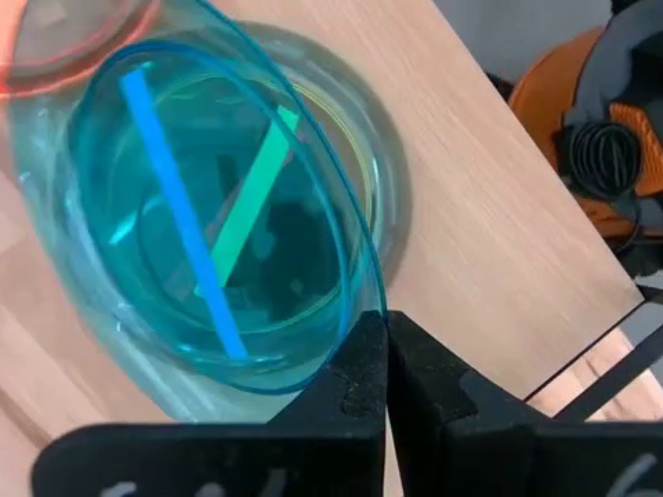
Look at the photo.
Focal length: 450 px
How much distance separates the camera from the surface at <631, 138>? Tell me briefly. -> 820 mm from the camera.
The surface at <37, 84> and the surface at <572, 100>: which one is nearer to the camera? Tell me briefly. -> It looks like the surface at <37, 84> is nearer.
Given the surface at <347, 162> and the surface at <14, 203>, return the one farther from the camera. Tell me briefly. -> The more distant is the surface at <14, 203>.
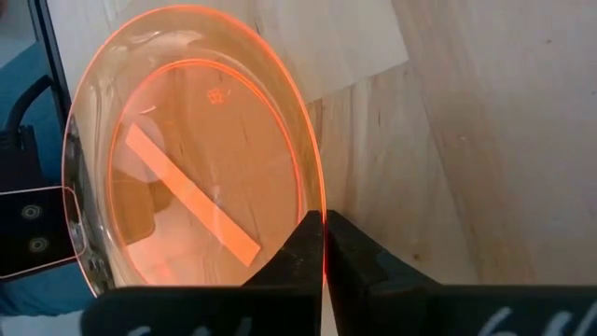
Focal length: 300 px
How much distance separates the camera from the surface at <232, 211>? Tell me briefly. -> 131 mm from the camera.
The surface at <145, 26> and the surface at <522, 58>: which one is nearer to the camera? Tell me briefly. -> It looks like the surface at <522, 58> is nearer.
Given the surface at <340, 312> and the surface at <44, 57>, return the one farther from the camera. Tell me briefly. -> The more distant is the surface at <44, 57>.
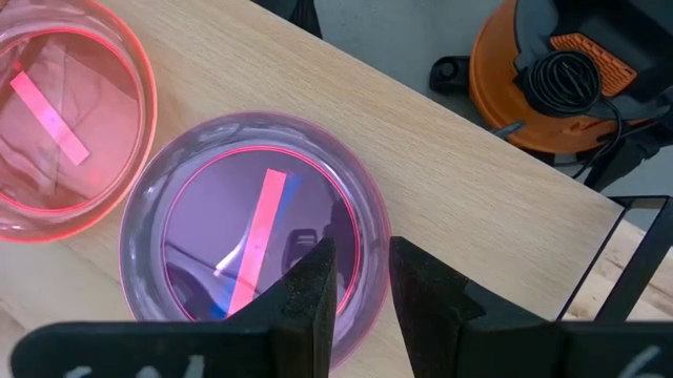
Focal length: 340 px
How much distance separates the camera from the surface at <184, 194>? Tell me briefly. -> 206 mm from the camera.
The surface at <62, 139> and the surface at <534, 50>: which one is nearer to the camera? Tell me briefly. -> It looks like the surface at <62, 139> is nearer.
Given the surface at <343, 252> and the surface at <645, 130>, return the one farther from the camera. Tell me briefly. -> The more distant is the surface at <645, 130>.
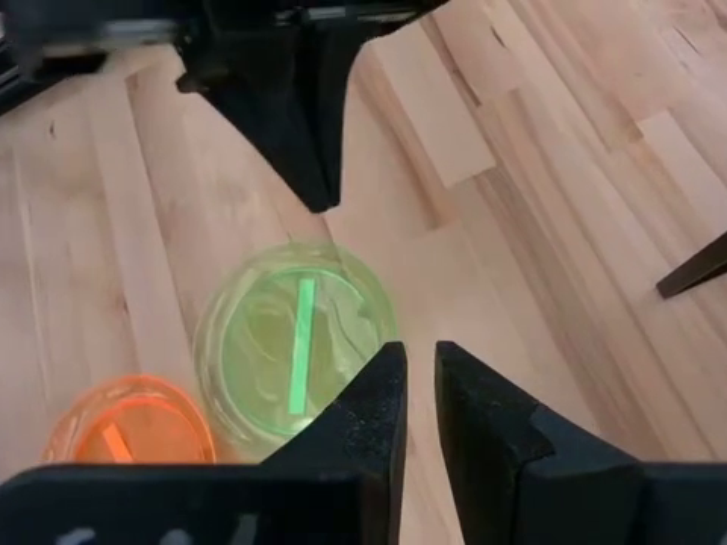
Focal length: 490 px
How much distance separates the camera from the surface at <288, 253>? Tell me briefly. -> 388 mm from the camera.
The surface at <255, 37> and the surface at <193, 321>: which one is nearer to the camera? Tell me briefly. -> It looks like the surface at <255, 37> is nearer.
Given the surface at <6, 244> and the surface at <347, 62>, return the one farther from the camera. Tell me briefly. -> The more distant is the surface at <6, 244>.
